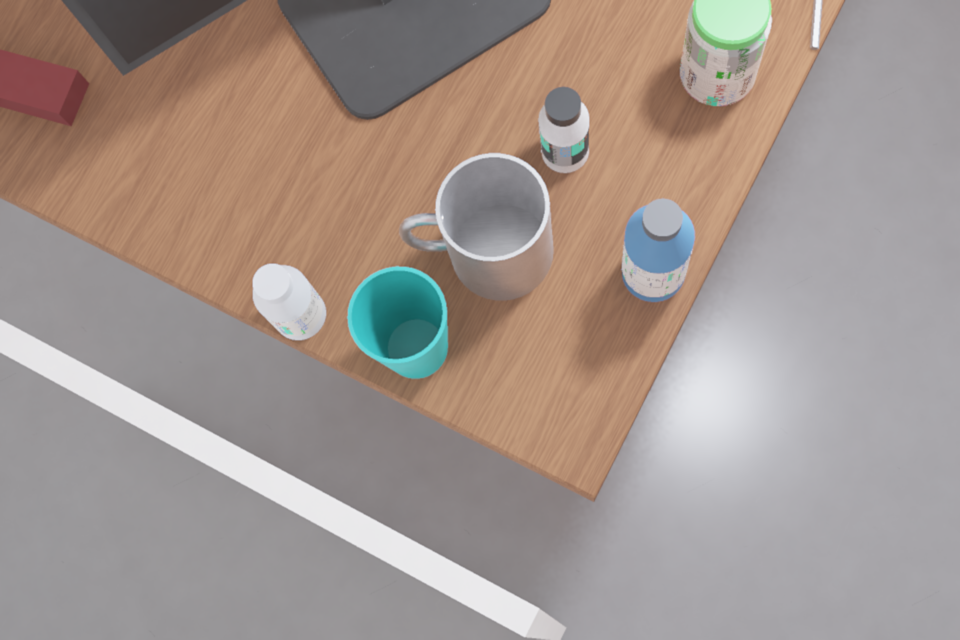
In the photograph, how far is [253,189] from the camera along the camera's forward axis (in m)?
1.103

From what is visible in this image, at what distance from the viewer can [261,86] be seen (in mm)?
1129

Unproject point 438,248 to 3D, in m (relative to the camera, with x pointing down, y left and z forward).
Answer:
(-0.061, 0.036, 1.042)

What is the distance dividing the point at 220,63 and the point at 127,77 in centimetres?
8.9

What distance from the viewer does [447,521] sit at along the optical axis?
1.764m

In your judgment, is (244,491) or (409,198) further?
(244,491)

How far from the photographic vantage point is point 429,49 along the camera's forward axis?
3.651 ft

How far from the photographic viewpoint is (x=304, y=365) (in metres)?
1.843

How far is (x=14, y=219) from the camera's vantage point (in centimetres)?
194.7

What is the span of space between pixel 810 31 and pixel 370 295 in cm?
47.0

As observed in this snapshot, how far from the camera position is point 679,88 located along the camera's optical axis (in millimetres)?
1092

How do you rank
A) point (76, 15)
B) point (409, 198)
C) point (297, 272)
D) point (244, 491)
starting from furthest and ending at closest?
point (244, 491) → point (409, 198) → point (297, 272) → point (76, 15)

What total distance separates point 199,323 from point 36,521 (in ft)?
1.243

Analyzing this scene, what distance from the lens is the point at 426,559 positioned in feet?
2.617

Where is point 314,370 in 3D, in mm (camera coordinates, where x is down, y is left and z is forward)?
(76, 250, 1839)

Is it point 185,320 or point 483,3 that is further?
point 185,320

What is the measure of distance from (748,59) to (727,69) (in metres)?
0.019

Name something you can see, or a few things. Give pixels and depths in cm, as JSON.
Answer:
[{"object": "cup", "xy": [400, 321], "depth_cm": 104.9}, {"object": "bottle", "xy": [288, 301], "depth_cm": 98.5}]
